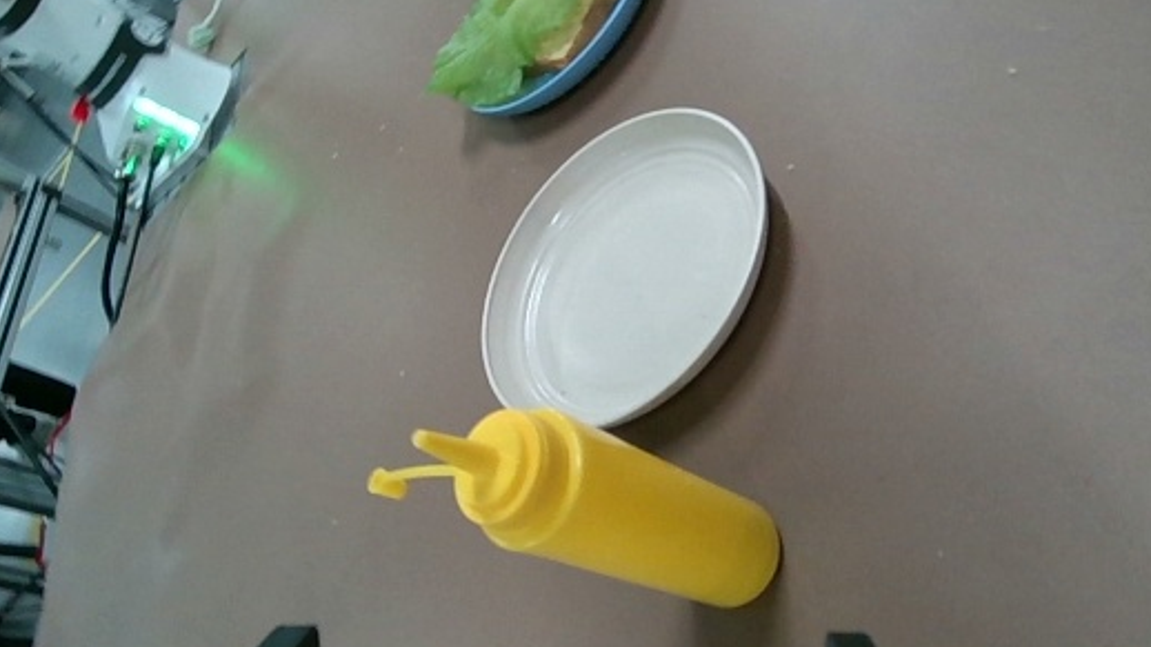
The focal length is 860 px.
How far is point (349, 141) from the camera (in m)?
0.841
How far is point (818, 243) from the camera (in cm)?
41.9
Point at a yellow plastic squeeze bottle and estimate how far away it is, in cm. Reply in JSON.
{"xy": [558, 490], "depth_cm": 26.5}
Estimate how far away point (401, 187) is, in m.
0.729
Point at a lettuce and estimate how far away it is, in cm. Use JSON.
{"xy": [481, 67], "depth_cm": 64.4}
